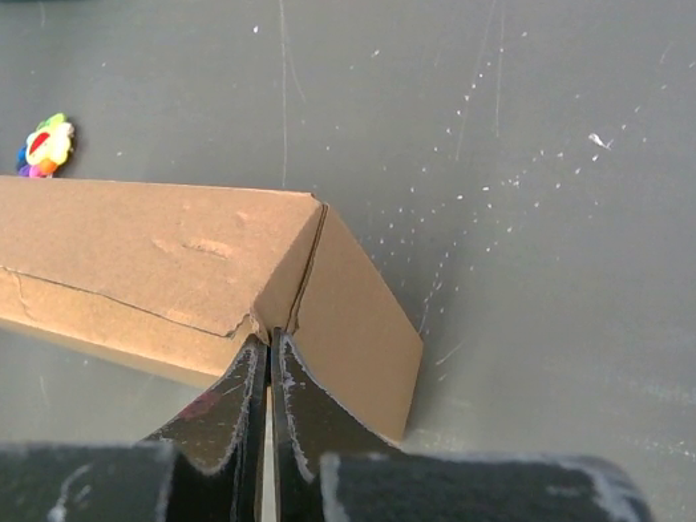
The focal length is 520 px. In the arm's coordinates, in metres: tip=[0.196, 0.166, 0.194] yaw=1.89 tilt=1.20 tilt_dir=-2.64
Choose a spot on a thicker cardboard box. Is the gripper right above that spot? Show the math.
Thicker cardboard box: pixel (153, 278)
Going straight down, the gripper lands at: (314, 356)
Gap right in the picture ≈ -0.028 m
Gap up in the picture ≈ 0.018 m
Picture right, in the arm's axes = (cos(yaw), sin(yaw)) = (cos(1.89), sin(1.89)) = (-0.314, 0.949)
Picture up, in the arm's axes = (-sin(yaw), cos(yaw)) = (-0.949, -0.314)
Move = gap right × picture right + gap up × picture up = -0.028 × (-0.314, 0.949) + 0.018 × (-0.949, -0.314) = (-0.008, -0.032) m
New position = tip + move = (0.196, 0.166) + (-0.008, -0.032) = (0.188, 0.134) m
Length of the move = √((-0.008)² + (-0.032)²) = 0.033 m
Lined up (within 0.02 m)? 0.033 ≥ 0.02, so no
